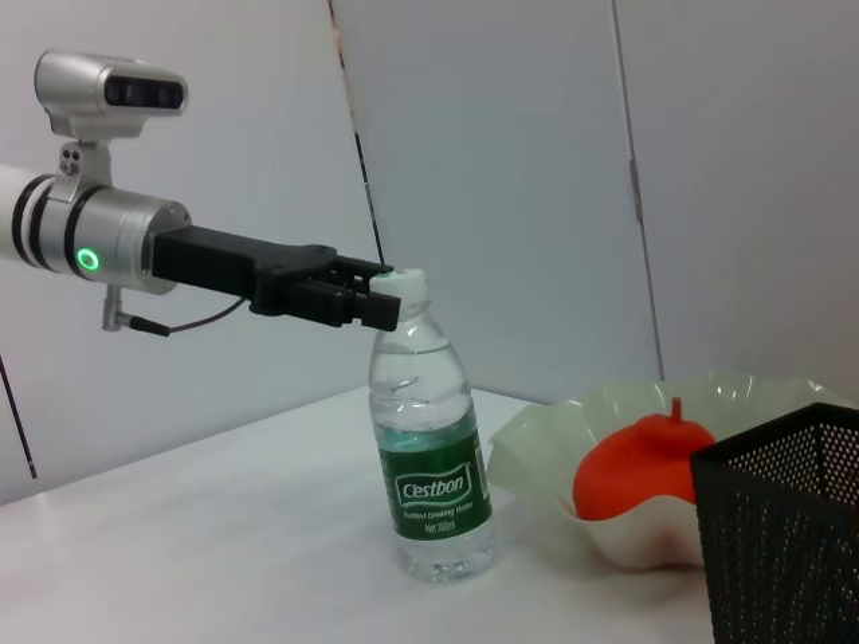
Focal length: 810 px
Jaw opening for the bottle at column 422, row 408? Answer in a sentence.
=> The real-world width of the bottle at column 422, row 408 is close to 0.057 meters.
